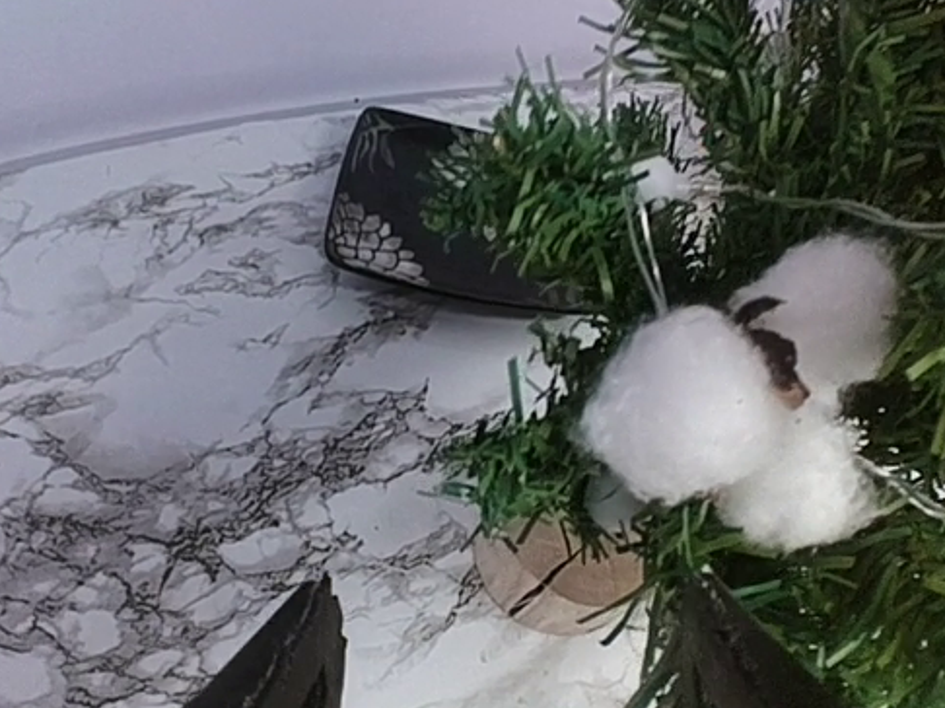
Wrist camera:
How far away along the pointing direction is the dark flower-patterned tray at x=378, y=238 from the gripper fingertips? [centimeters] Reply in plain English.
The approach-axis offset between the TCP and the dark flower-patterned tray at x=378, y=238 is 34.2 centimeters.
How far should the hand move laterally to line up with the dark flower-patterned tray at x=378, y=238? [centimeters] Reply in plain English.
Laterally, the dark flower-patterned tray at x=378, y=238 lies away from the gripper tips by 8.7 centimeters left.
